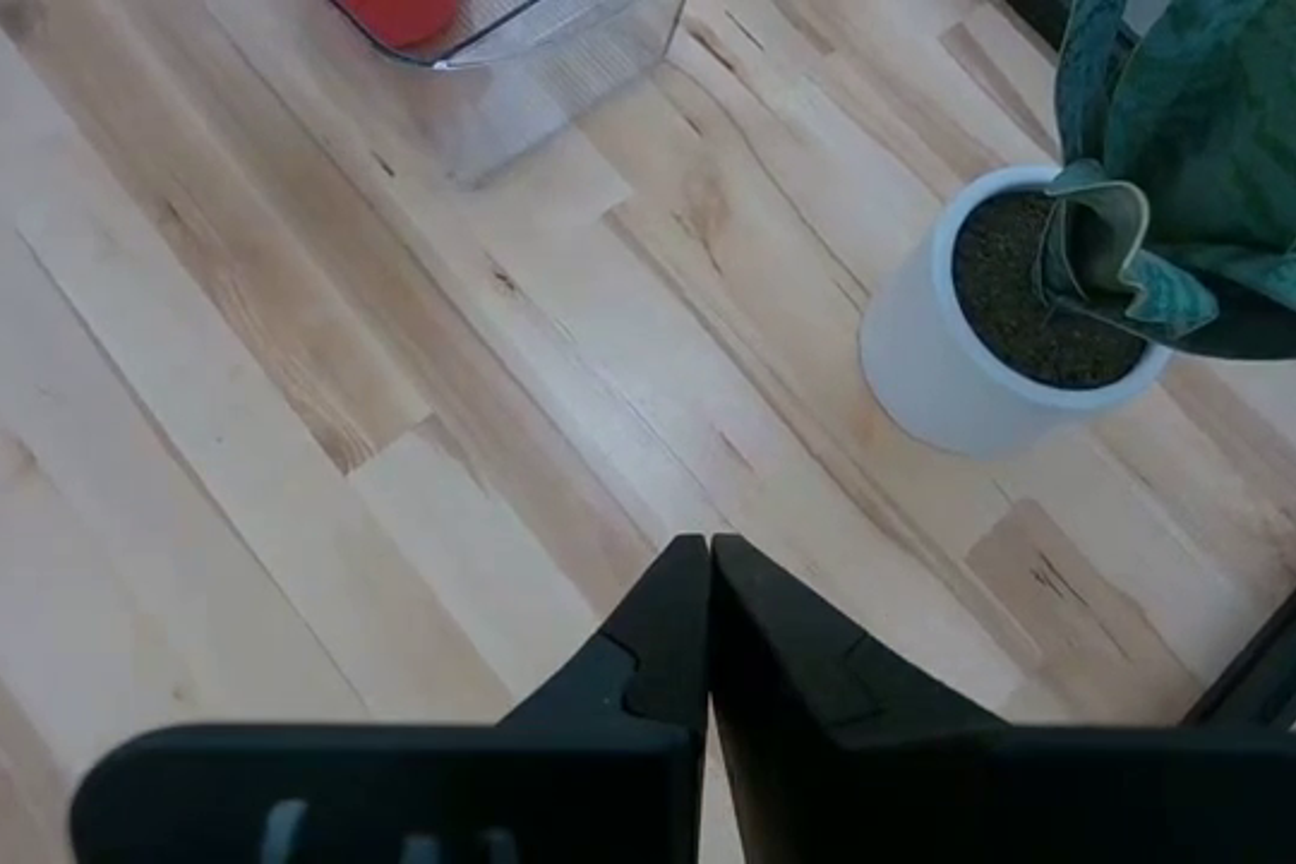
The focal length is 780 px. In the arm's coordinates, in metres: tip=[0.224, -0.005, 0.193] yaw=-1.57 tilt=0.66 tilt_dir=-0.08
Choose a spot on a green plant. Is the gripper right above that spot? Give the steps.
Green plant: at (1222, 190)
Going straight down, the gripper lands at: (635, 637)
Gap right in the picture ≈ 0.138 m
Gap up in the picture ≈ 0.102 m
Picture right, in the arm's axes = (cos(yaw), sin(yaw)) = (cos(-1.57), sin(-1.57)) = (0.001, -1.000)
Picture up, in the arm's axes = (-sin(yaw), cos(yaw)) = (1.000, 0.001)
Move = gap right * picture right + gap up * picture up = 0.138 * (0.001, -1.000) + 0.102 * (1.000, 0.001) = (0.102, -0.138) m
Goal = tip + move = (0.224, -0.005) + (0.102, -0.138) = (0.326, -0.143) m
Length of the move = sqrt(0.102^2 + (-0.138)^2) = 0.172 m
Lined up (within 0.02 m)? 0.172 >= 0.02, so no
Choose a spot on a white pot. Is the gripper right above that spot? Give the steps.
White pot: at (968, 406)
Going straight down, the gripper lands at: (635, 637)
Gap right in the picture ≈ 0.124 m
Gap up in the picture ≈ 0.084 m
Picture right, in the arm's axes = (cos(yaw), sin(yaw)) = (cos(-1.57), sin(-1.57)) = (0.001, -1.000)
Picture up, in the arm's axes = (-sin(yaw), cos(yaw)) = (1.000, 0.001)
Move = gap right * picture right + gap up * picture up = 0.124 * (0.001, -1.000) + 0.084 * (1.000, 0.001) = (0.084, -0.124) m
Goal = tip + move = (0.224, -0.005) + (0.084, -0.124) = (0.308, -0.129) m
Length of the move = sqrt(0.084^2 + (-0.124)^2) = 0.150 m
Lined up (within 0.02 m)? 0.150 >= 0.02, so no
